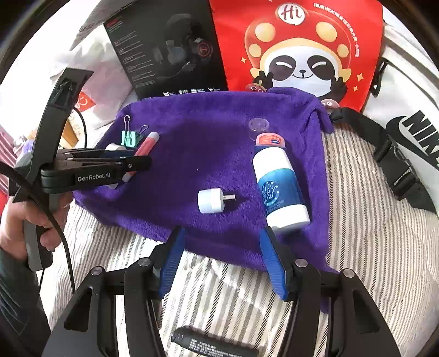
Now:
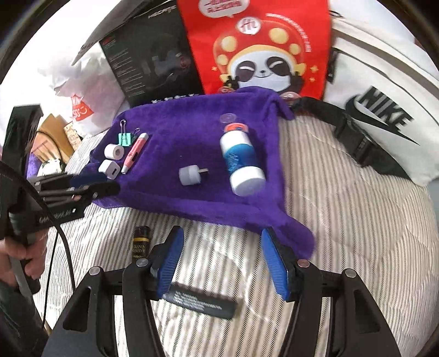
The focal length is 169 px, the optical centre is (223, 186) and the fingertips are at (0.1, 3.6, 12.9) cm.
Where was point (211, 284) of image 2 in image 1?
[231, 332]
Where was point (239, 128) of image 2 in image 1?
[275, 141]
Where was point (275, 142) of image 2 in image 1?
[319, 165]
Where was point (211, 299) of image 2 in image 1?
[231, 347]
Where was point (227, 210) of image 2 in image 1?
[258, 258]
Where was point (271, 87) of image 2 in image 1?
[310, 91]
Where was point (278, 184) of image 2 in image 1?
[322, 225]
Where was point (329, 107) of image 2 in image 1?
[371, 125]
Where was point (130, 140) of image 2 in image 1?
[135, 140]
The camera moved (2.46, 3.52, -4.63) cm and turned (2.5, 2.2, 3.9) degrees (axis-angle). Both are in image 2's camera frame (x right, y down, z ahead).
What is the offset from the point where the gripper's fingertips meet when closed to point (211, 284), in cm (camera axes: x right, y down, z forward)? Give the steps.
Same point in image 1: (231, 332)
Lens distortion: too large to triangulate
Depth ~ 15.0 cm
Right of the camera ~ -1.2 cm
Down from the camera ~ 9.9 cm
From the fingertips = (right, down, depth) - fingertips = (-1.2, 9.9, 15.0) - (0.1, 3.6, 12.9) = (-1.3, 6.3, 2.1) cm
Between the fingers? no
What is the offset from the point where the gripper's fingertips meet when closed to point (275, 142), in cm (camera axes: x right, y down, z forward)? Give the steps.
Same point in image 1: (319, 165)
Lens distortion: too large to triangulate
Depth ~ 18.6 cm
Right of the camera ~ 6.2 cm
Down from the camera ~ -5.2 cm
From the fingertips = (right, down, depth) - fingertips = (6.2, -5.2, 18.6) - (0.1, 3.6, 12.9) = (6.1, -8.8, 5.7) cm
Between the fingers? no
